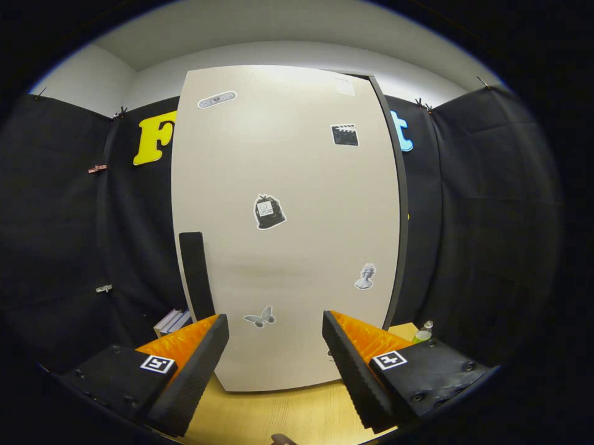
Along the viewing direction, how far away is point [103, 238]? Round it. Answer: ~62 cm
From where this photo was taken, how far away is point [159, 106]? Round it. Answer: ~67 cm
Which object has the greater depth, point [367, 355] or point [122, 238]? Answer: point [122, 238]
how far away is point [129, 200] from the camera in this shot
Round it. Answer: ~69 cm
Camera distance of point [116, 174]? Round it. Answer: ~66 cm
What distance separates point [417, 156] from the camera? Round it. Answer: ~86 cm
